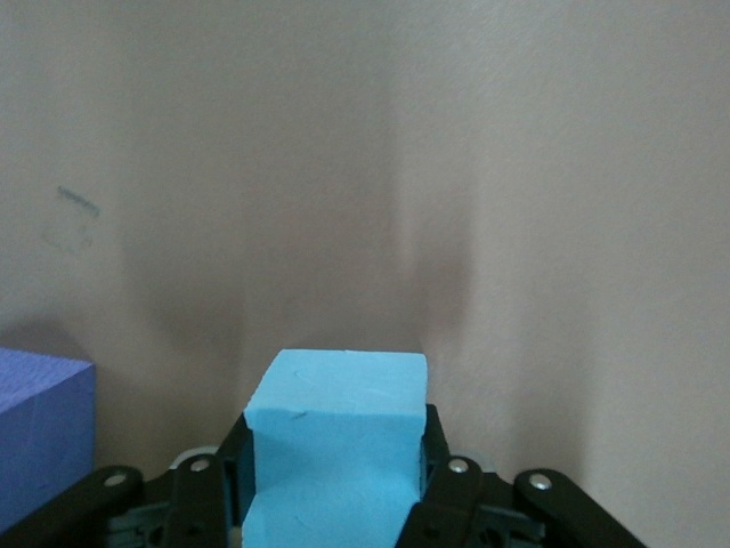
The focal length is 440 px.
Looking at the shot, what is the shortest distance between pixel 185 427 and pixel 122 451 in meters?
0.033

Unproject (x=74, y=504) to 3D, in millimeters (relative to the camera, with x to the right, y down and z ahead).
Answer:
(-66, 50, 98)

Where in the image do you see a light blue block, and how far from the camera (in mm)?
(337, 400), 142 mm

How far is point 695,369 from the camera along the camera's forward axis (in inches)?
7.11

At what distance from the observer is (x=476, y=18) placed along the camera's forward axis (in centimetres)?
16.4

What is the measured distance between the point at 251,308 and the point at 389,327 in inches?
2.31

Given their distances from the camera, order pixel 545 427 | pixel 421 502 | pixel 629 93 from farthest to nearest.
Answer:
pixel 545 427 → pixel 629 93 → pixel 421 502

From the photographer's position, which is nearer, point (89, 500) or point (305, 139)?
point (89, 500)

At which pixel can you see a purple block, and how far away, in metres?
(40,434), 0.169 metres

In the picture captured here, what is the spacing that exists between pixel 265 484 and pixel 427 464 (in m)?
0.053

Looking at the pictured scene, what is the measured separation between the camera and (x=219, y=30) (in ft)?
0.557

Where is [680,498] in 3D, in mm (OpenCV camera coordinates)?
(135, 95, 190)

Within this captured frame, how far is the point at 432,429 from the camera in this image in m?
0.138

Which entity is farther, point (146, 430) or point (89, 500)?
point (146, 430)

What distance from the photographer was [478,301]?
18.1 centimetres

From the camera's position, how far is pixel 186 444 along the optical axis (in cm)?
19.9

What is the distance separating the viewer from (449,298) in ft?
0.595

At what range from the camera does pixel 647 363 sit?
18.1 cm

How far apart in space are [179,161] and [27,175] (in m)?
0.066
